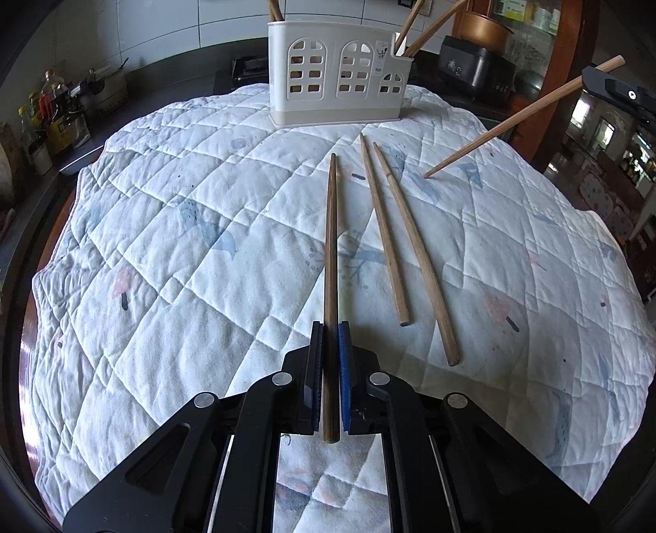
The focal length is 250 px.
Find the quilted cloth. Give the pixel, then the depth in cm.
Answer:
(163,253), 15.8 cm

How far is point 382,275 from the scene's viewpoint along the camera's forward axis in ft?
0.53

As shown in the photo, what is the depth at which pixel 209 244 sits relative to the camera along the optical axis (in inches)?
6.52

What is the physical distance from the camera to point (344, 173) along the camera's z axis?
0.23 metres

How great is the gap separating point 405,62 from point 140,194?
1.191 ft

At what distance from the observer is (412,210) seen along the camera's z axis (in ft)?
0.66

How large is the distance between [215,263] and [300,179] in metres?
0.11

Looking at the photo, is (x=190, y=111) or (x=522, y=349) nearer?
(x=522, y=349)

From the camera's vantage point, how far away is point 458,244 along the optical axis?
18.4cm

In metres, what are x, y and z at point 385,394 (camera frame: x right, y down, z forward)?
(0.017, 0.041, 0.071)

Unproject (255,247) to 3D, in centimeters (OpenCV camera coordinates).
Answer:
(-5.1, -1.2, 16.6)

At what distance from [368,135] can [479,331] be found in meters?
0.25

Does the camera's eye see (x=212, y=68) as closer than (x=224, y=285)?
No

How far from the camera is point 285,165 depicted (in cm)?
22.7

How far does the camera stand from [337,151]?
0.821 ft

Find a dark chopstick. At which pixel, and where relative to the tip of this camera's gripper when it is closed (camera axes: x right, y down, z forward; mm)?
(331, 263), offset (0, -36, 23)

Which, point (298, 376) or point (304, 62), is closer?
point (298, 376)

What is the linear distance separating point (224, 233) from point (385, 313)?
12.4 centimetres

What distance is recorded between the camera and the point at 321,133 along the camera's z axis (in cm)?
27.6

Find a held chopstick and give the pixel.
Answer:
(512,123)

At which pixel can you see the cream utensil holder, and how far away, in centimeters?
(340,78), 24.7 centimeters
